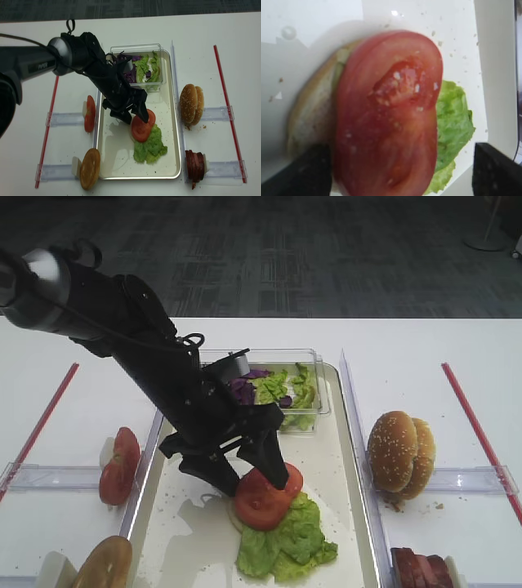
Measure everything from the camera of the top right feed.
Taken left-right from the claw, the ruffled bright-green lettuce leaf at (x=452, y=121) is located 0.032 m to the right.
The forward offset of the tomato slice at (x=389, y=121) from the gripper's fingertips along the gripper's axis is 0.016 m.
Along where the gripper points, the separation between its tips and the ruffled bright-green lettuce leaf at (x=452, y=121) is 0.049 m.
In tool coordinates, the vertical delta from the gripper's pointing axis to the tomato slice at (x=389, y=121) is 0.013 m up.
